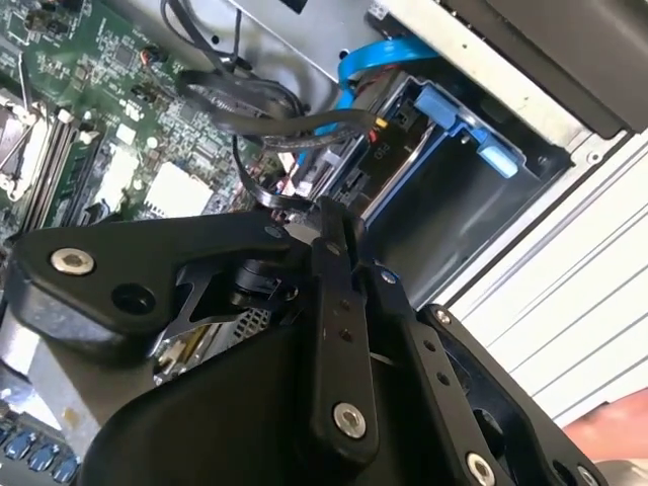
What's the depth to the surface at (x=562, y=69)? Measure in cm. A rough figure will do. 13 cm.
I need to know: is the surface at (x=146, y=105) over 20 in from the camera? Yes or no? No.
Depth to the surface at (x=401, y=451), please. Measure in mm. Its depth is about 72 mm.
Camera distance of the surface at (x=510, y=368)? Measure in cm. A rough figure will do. Close to 38 cm.
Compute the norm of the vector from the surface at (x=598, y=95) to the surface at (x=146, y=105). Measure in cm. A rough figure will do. Around 29 cm.
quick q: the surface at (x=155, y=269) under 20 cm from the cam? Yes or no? Yes.
